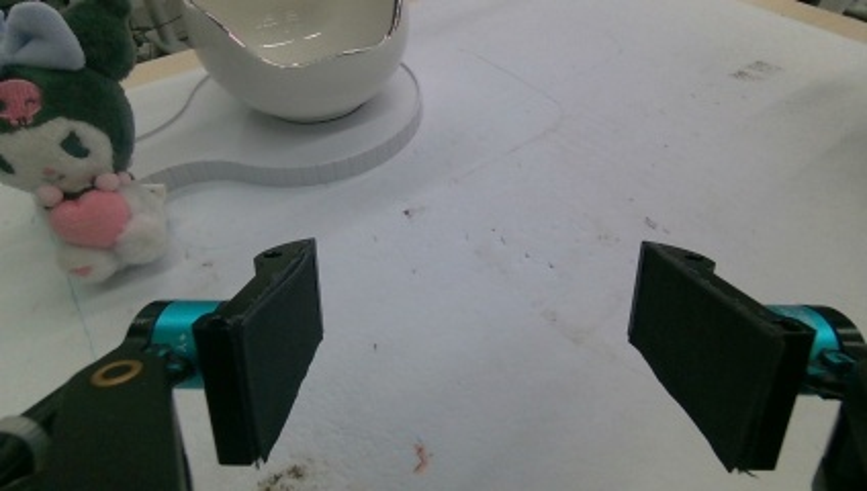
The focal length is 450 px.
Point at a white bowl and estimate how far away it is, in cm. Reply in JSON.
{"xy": [268, 64], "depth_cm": 23.8}
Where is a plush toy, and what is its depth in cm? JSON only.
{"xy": [68, 52], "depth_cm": 18.2}
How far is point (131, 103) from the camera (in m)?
0.326
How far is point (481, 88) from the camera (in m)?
0.358
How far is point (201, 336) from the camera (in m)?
0.069
